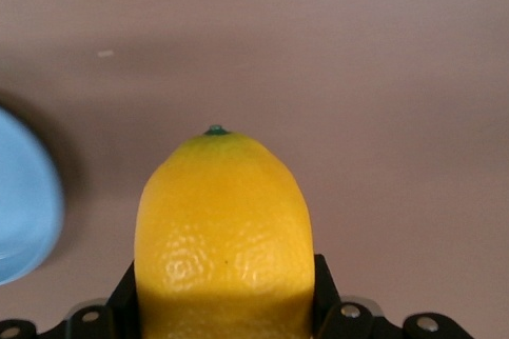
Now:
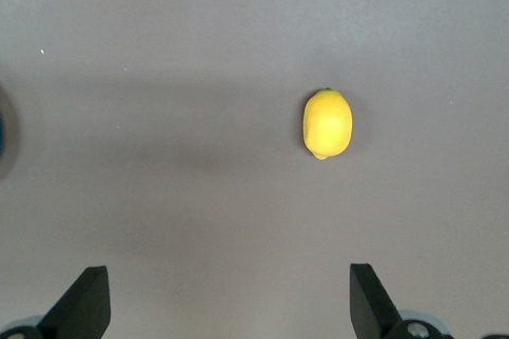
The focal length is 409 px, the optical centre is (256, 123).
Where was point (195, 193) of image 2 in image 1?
[354, 226]
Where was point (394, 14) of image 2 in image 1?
out of view
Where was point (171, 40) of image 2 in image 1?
[310, 6]
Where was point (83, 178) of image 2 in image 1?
hidden
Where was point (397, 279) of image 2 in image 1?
out of view
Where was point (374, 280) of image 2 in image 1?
on the gripper
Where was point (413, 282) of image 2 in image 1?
out of view
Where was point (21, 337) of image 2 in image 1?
on the gripper
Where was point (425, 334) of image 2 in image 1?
on the gripper
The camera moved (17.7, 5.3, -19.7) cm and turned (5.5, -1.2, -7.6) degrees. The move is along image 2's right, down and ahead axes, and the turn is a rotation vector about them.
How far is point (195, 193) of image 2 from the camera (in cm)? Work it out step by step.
Same point in image 1: (354, 226)
Lens distortion: small
With the camera's turn undone = (354, 226) rotated by (-5.5, 1.2, 7.6) degrees = (349, 283)
Parallax in x = 349 - 195 = 154 px
Pixels from centre = 349 - 256 = 93 px
Depth = (focal length * move right - pixels from centre * move ahead) / parallax = (409 * 17.7 - 93 * (-19.7)) / 154 = (7239.3 - (-1832.1)) / 154 = 9071.4 / 154 = 58.9 cm
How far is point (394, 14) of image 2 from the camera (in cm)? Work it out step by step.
Same point in image 1: out of view, so can't triangulate
Depth by eye ~ 52.5 cm
